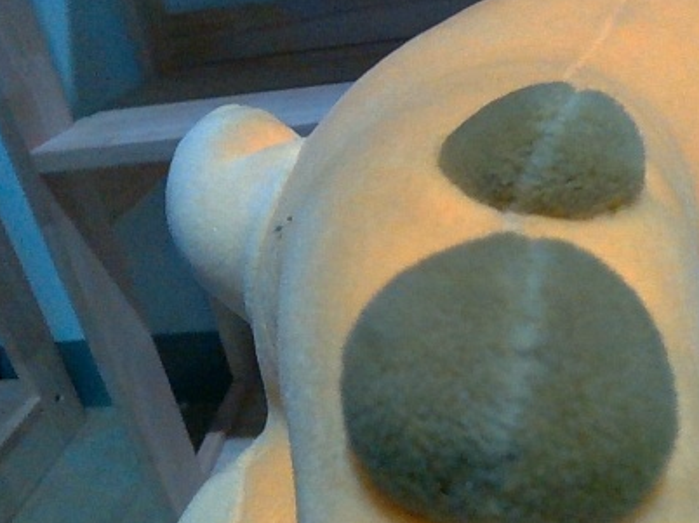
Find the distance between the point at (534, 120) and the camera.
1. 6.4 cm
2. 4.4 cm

1

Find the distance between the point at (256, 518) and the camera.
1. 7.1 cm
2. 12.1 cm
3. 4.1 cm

2

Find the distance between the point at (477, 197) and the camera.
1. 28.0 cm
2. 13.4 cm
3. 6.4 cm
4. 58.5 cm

3

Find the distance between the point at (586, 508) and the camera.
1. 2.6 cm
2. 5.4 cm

2

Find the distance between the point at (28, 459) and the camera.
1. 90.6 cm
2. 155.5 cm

1

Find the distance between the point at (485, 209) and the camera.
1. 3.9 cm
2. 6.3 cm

2

